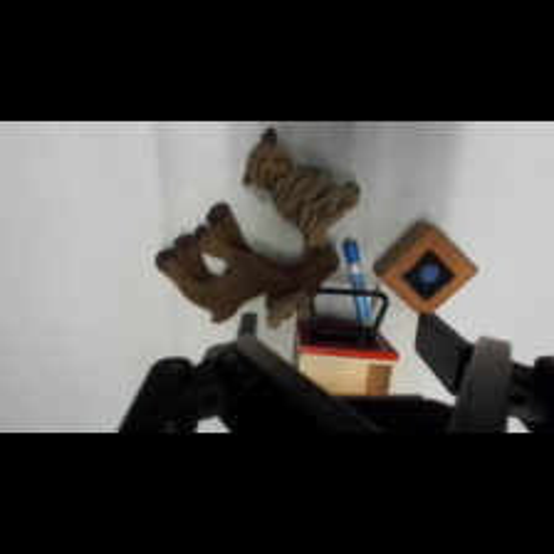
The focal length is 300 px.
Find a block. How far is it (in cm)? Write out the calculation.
Position in the image: (424, 268)
Endpoints: (398, 242), (452, 296)
Apparent size = sqrt((452 - 398)^2 + (296 - 242)^2) = 76 px
True size: about 9.5 cm
Depth = focal length * true size / apparent size = 300 * 9.5 / 76 = 37.5 cm
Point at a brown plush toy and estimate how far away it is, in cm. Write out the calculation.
Position in the image: (248, 273)
Endpoints: (175, 246), (310, 300)
Apparent size = sqrt((310 - 175)^2 + (300 - 246)^2) = 145 px
True size: about 18.8 cm
Depth = focal length * true size / apparent size = 300 * 18.8 / 145 = 38.9 cm
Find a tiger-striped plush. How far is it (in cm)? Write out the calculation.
Position in the image: (307, 196)
Endpoints: (247, 159), (338, 219)
Apparent size = sqrt((338 - 247)^2 + (219 - 159)^2) = 109 px
True size: about 12.3 cm
Depth = focal length * true size / apparent size = 300 * 12.3 / 109 = 33.9 cm
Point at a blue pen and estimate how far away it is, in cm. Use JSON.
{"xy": [349, 246], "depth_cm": 39.0}
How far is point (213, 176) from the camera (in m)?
0.384
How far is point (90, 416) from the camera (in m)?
0.492
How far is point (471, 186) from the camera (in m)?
0.377
